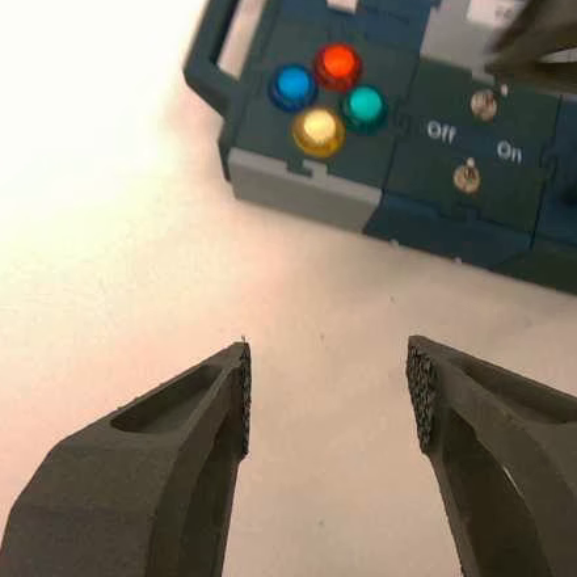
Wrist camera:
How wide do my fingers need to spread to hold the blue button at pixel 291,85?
2.8 centimetres
